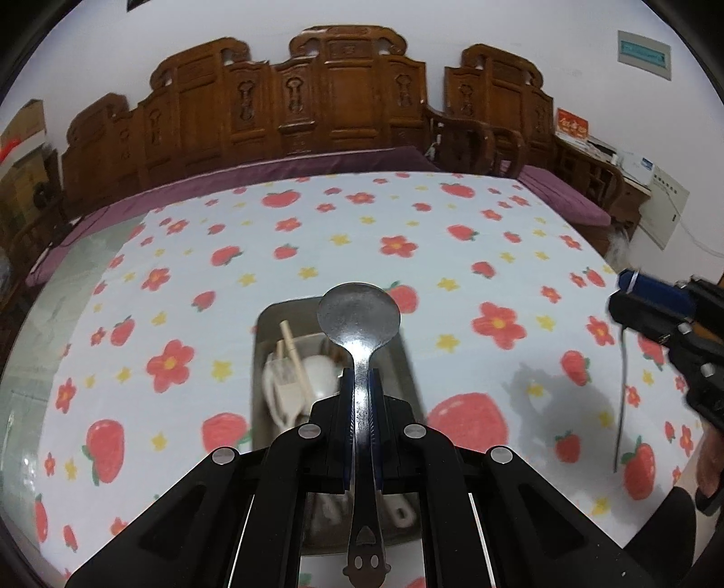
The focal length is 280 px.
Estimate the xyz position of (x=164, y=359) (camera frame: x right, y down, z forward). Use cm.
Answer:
(-22.6, 6.0, 25.9)

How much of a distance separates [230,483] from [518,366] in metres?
0.288

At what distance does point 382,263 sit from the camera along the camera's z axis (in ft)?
1.212

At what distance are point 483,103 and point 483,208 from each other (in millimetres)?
1021

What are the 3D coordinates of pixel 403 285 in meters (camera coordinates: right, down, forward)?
(0.052, -0.028, 0.342)

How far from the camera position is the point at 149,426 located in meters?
0.203

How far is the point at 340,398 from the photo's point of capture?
0.100 meters

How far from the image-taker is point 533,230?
45.7 cm

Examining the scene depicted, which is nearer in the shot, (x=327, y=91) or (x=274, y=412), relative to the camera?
(x=274, y=412)

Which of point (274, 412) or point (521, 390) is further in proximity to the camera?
point (521, 390)

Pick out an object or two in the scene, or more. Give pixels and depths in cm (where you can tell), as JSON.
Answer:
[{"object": "steel spoon", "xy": [359, 317], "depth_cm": 13.9}, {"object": "thin handle", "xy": [621, 398]}, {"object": "steel tray", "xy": [266, 325], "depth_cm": 24.2}]

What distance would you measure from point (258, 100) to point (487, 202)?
1061 millimetres

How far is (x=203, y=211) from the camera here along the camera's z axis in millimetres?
498

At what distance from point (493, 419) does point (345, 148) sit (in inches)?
46.95

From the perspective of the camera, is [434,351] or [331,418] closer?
[331,418]

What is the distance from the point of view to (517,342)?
0.282m

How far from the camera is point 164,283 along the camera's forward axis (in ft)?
1.133

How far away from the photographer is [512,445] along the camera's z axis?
202mm
